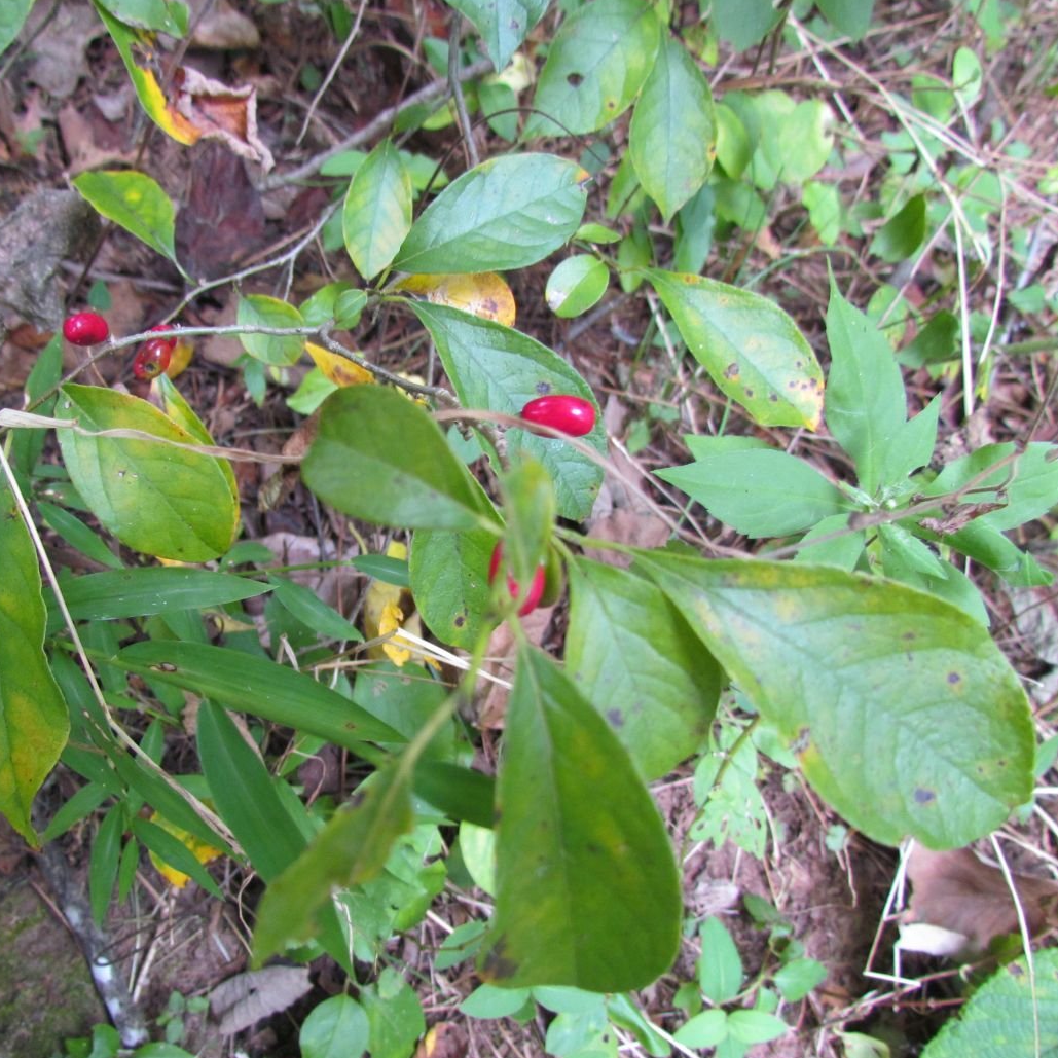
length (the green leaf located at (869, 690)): 0.082 m
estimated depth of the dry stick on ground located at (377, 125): 0.406 m
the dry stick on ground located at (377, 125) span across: 0.006 m
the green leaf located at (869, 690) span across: 0.040 m
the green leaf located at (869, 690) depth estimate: 0.193 m
